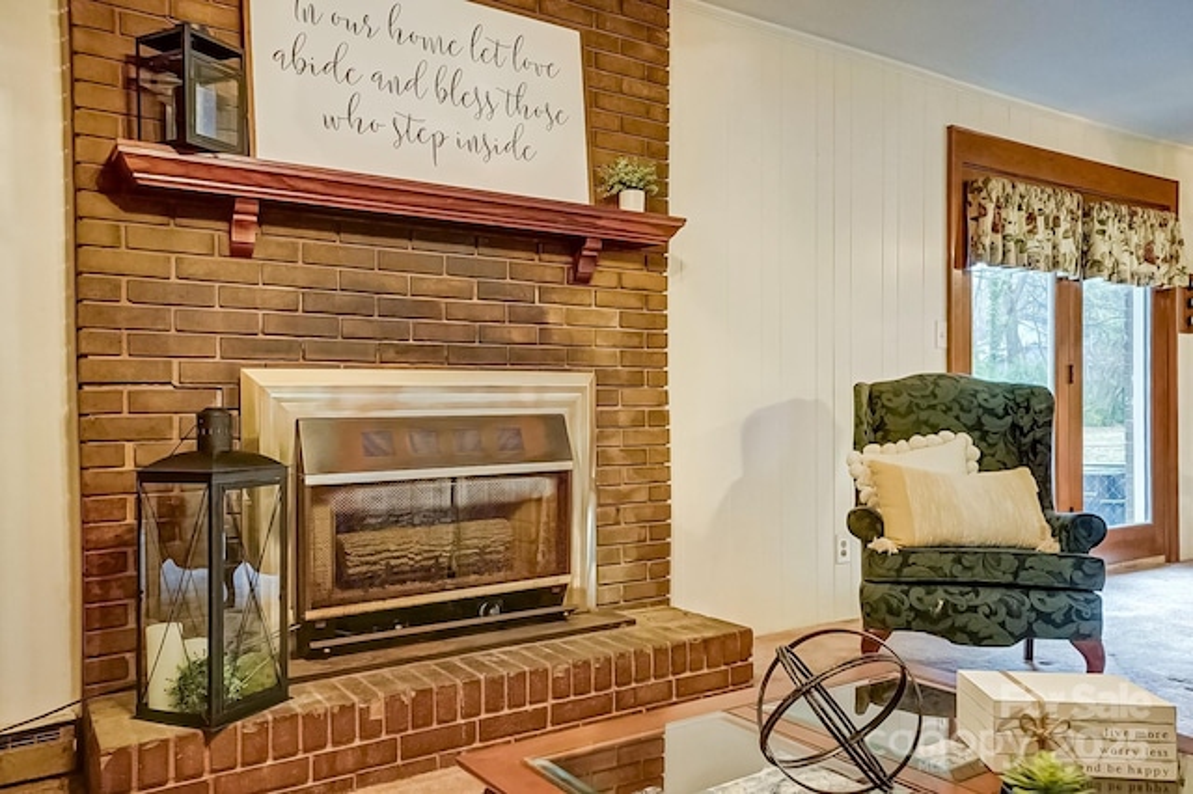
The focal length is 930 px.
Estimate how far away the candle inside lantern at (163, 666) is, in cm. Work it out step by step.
Endpoints: (165, 622), (165, 711)
True size: about 19.6 cm
Size in pixels = 711 - 622 = 89 px
Depth = focal length * true size / size in pixels = 930 * 19.6 / 89 = 204.8 cm
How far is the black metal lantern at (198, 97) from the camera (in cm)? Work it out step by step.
Endpoints: (190, 23), (190, 150)
True size: about 31.1 cm
Size in pixels = 150 - 23 = 127 px
Depth = focal length * true size / size in pixels = 930 * 31.1 / 127 = 227.7 cm
